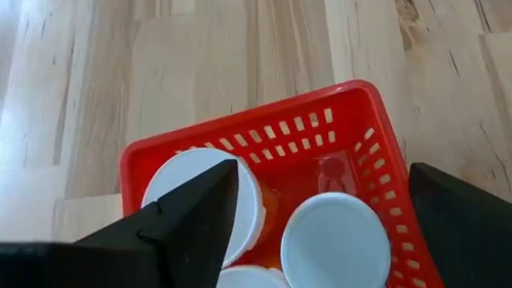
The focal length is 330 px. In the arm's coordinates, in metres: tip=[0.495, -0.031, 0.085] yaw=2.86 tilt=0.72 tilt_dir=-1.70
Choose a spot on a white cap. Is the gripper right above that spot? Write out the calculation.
White cap: pixel (333, 245)
Going straight down, the gripper lands at: (330, 183)
Offset right in the picture ≈ 0.001 m
Offset up in the picture ≈ -0.021 m
Picture right, in the arm's axes = (cos(yaw), sin(yaw)) = (cos(2.86), sin(2.86)) = (-0.961, 0.278)
Picture up, in the arm's axes = (-sin(yaw), cos(yaw)) = (-0.278, -0.961)
Move = offset right × picture right + offset up × picture up = 0.001 × (-0.961, 0.278) + (-0.021) × (-0.278, -0.961) = (0.005, 0.020) m
New position = tip + move = (0.495, -0.031) + (0.005, 0.020) = (0.500, -0.011) m
Distance to move = √(0.005² + 0.020²) = 0.021 m
Lined up (within 0.02 m)? 0.021 ≥ 0.02, so no
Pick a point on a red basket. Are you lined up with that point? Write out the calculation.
Red basket: pixel (329, 122)
Going straight down, the gripper lands at: (330, 183)
Offset right in the picture ≈ 0.000 m
Offset up in the picture ≈ 0.032 m
Picture right, in the arm's axes = (cos(yaw), sin(yaw)) = (cos(2.86), sin(2.86)) = (-0.961, 0.278)
Picture up, in the arm's axes = (-sin(yaw), cos(yaw)) = (-0.278, -0.961)
Move = offset right × picture right + offset up × picture up = 0.000 × (-0.961, 0.278) + 0.032 × (-0.278, -0.961) = (-0.009, -0.031) m
New position = tip + move = (0.495, -0.031) + (-0.009, -0.031) = (0.486, -0.062) m
Distance to move = √((-0.009)² + (-0.031)²) = 0.032 m
Lined up (within 0.02 m)? 0.032 ≥ 0.02, so no
